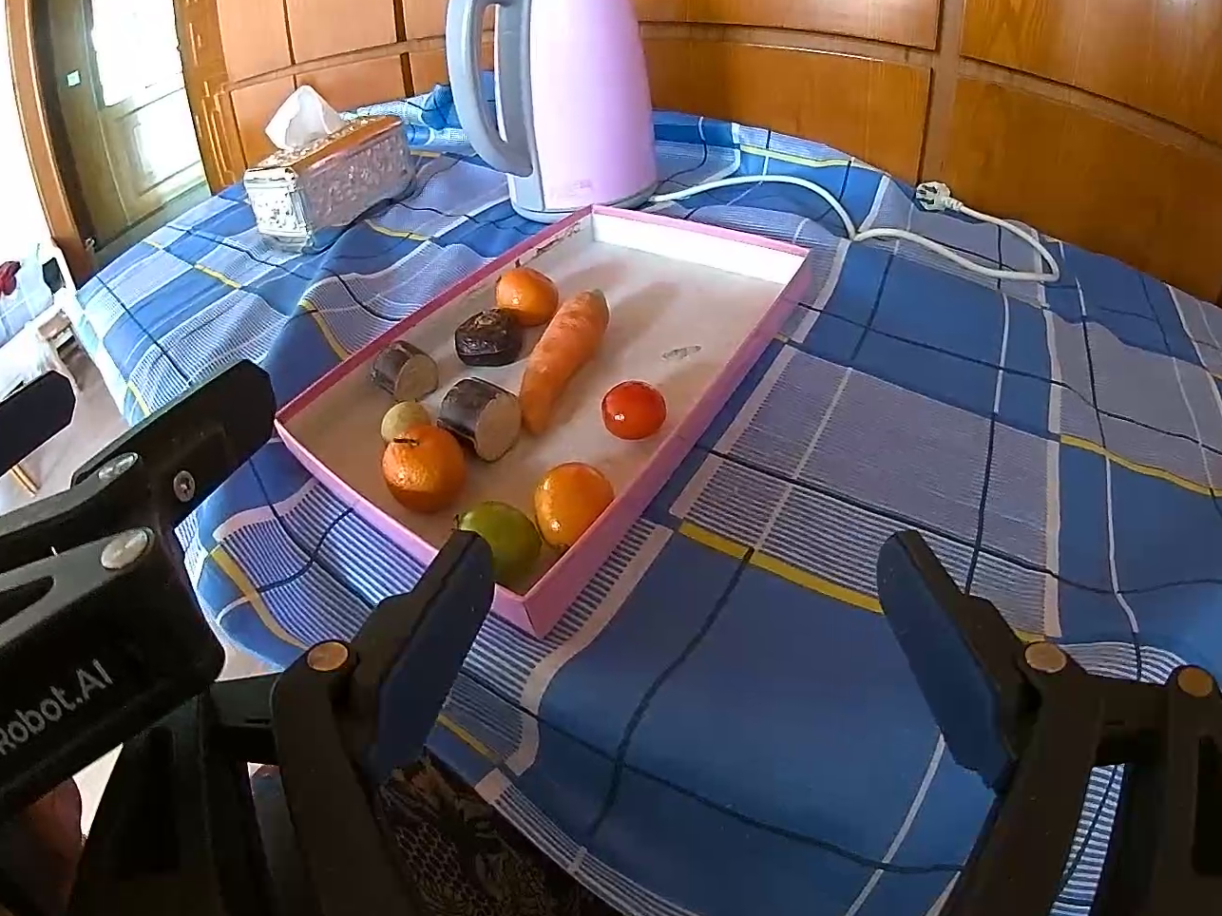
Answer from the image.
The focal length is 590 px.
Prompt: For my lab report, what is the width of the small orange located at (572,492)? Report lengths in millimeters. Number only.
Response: 33

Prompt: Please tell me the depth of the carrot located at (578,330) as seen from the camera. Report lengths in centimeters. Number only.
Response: 31.7

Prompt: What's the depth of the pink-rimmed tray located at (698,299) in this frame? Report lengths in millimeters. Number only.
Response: 384

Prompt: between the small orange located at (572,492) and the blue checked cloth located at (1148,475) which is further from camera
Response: blue checked cloth

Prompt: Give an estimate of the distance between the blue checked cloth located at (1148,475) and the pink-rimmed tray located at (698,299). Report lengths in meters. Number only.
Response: 0.314

